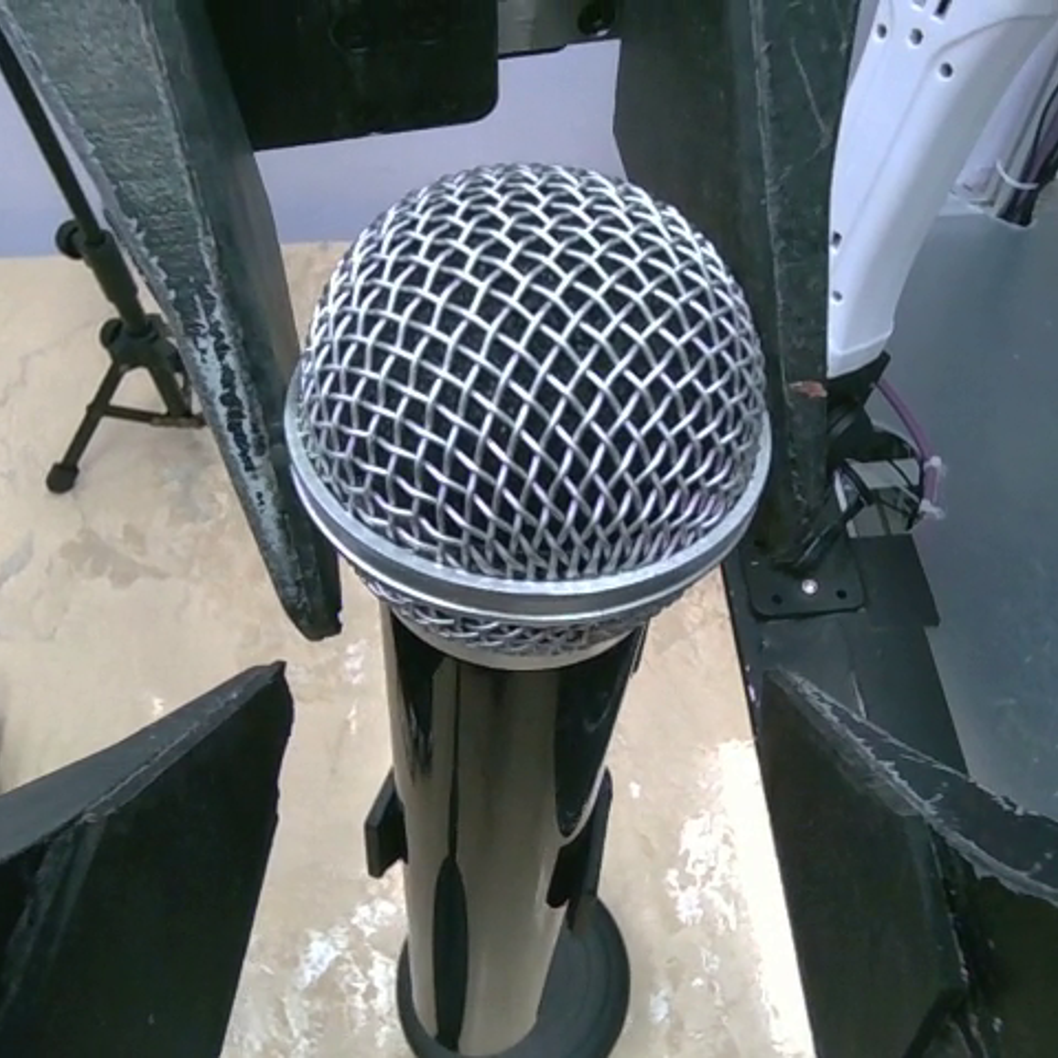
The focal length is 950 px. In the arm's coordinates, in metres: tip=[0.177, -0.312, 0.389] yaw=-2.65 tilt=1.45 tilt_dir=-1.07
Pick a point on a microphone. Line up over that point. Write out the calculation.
Microphone: at (530, 384)
Going straight down, the gripper lands at: (523, 692)
Offset right in the picture: about 0.005 m
Offset up in the picture: about -0.007 m, after correcting for the viewing angle (in raw pixels, the point is above the landing spot)
Picture right, in the arm's axes = (cos(yaw), sin(yaw)) = (cos(-2.65), sin(-2.65)) = (-0.882, -0.472)
Picture up, in the arm's axes = (-sin(yaw), cos(yaw)) = (0.472, -0.882)
Move = offset right * picture right + offset up * picture up = 0.005 * (-0.882, -0.472) + (-0.007) * (0.472, -0.882) = (-0.008, 0.004) m
New position = tip + move = (0.177, -0.312) + (-0.008, 0.004) = (0.169, -0.308) m
Length of the move = sqrt((-0.008)^2 + 0.004^2) = 0.009 m
Lined up before moving (within 0.02 m)? 0.009 < 0.02, so yes
